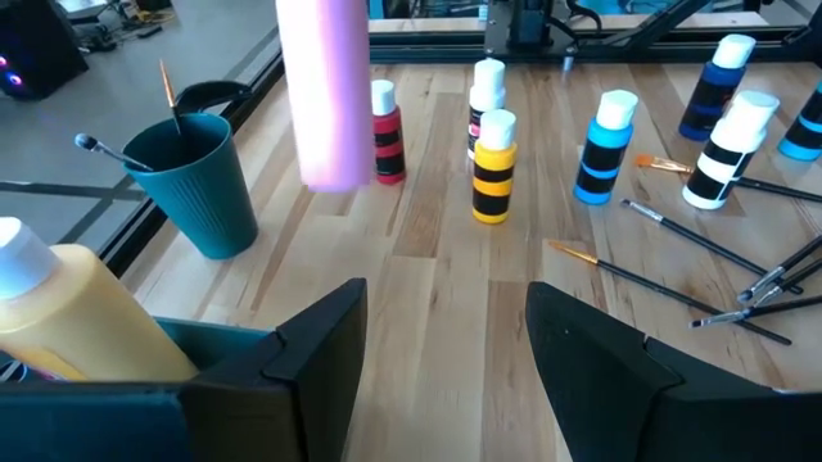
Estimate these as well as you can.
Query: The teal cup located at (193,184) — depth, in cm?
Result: 30.1 centimetres
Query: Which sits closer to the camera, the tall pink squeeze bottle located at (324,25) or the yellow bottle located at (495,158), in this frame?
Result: the tall pink squeeze bottle
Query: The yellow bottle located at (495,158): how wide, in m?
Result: 0.031 metres
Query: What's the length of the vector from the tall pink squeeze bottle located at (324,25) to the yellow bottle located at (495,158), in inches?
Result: 6.6 inches
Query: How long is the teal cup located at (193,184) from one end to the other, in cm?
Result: 11.9 centimetres
